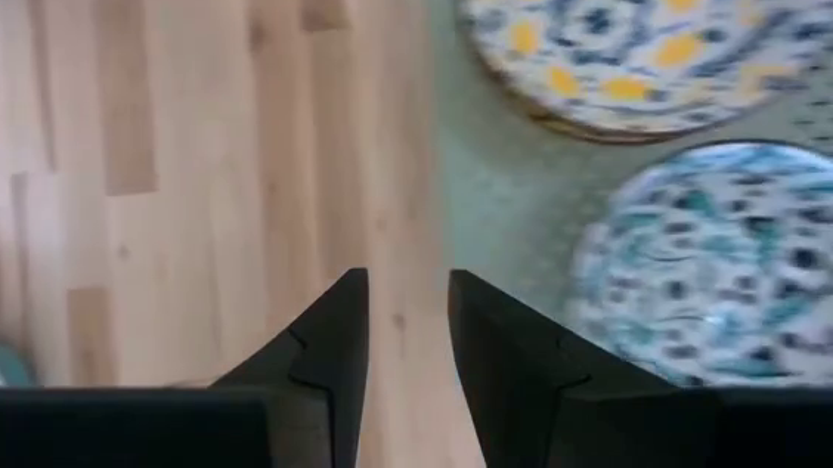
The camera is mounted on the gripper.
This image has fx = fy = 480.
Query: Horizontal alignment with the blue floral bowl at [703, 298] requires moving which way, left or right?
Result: Right.
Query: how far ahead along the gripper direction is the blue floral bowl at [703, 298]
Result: Around 0.180 m.
